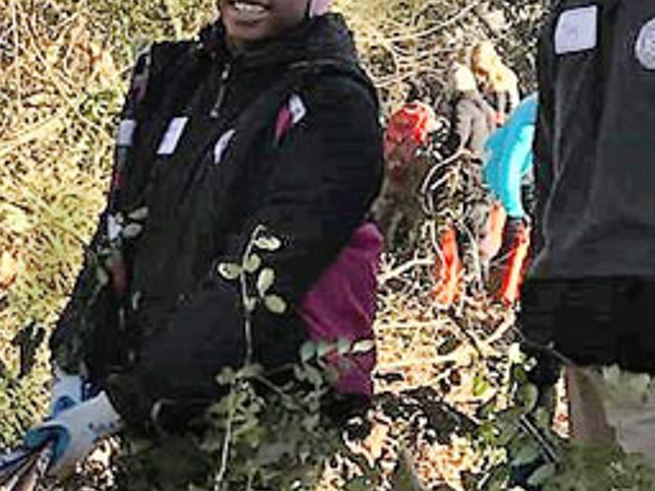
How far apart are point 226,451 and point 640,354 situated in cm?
84

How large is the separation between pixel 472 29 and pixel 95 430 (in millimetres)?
11467

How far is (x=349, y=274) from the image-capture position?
10.2 ft

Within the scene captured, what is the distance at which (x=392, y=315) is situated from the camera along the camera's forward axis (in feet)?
21.5

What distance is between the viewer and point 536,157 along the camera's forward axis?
3.50m

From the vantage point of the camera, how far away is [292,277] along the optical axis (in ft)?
9.90

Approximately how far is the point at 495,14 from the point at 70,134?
25.2 ft

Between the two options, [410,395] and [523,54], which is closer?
[410,395]

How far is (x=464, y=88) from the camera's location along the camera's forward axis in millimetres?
11052

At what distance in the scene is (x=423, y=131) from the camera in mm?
10283

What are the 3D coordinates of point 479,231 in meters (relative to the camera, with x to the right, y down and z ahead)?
(0.81, -0.07, 10.35)

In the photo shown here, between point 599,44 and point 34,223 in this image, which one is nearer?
point 599,44

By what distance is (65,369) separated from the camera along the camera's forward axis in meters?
3.46

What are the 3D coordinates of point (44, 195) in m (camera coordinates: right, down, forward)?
(-0.88, -0.16, 6.11)

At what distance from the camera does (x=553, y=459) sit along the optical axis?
7.03ft

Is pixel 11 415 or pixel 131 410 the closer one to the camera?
pixel 131 410

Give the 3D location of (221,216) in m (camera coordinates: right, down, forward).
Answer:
(-0.17, -0.05, 3.10)

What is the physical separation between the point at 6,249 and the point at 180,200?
2540mm

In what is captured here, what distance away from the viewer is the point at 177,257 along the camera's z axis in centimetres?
319

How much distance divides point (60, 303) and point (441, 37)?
7825 mm

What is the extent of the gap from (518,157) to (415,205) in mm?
1783

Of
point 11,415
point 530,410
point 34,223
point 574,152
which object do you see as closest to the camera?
point 530,410

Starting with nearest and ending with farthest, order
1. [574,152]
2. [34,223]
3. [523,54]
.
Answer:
[574,152] < [34,223] < [523,54]
